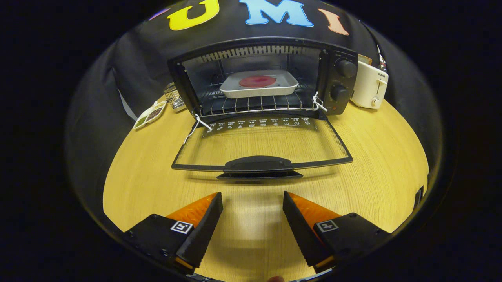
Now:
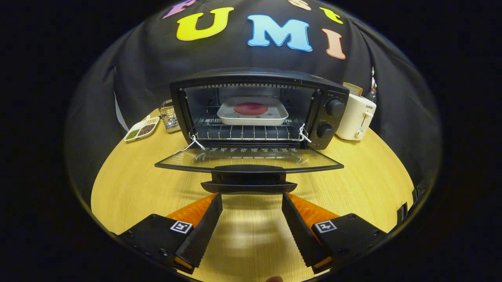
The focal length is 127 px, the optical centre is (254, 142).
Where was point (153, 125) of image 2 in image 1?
[160, 109]
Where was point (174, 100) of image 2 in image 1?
[174, 77]
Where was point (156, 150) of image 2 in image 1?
[164, 132]
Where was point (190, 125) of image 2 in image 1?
[194, 100]
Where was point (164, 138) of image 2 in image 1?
[171, 119]
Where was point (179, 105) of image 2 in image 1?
[179, 81]
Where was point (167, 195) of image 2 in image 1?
[174, 174]
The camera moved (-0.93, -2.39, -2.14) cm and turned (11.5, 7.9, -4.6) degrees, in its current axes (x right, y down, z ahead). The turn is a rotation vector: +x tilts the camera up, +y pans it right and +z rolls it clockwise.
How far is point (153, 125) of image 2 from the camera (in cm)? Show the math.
Same point in image 1: (160, 109)
Lens distortion: too large to triangulate
Estimated depth ≈ 31.5 cm
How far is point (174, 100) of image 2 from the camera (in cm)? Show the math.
Same point in image 1: (174, 77)
Lens distortion: too large to triangulate
Estimated depth ≈ 16.6 cm
